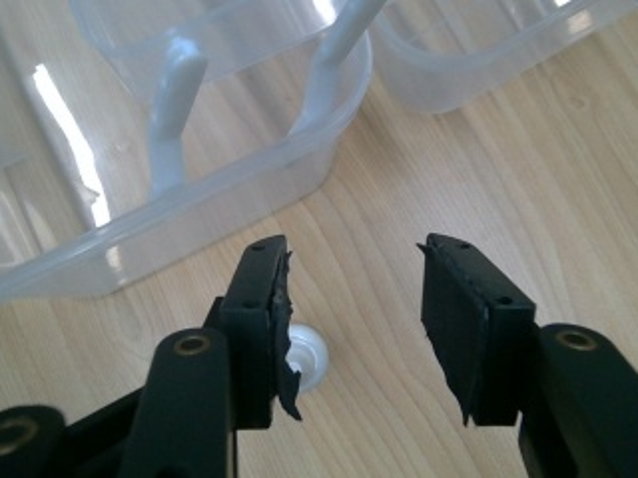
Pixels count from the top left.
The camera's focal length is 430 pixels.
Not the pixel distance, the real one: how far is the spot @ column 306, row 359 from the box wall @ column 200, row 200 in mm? approximately 112 mm
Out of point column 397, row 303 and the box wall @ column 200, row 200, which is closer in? the box wall @ column 200, row 200
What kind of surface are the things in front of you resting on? A light wood-grain surface
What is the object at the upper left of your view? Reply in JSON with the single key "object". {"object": "clear plastic container with a handle"}
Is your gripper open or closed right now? It is open
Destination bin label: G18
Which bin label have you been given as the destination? The destination bin label is G18.
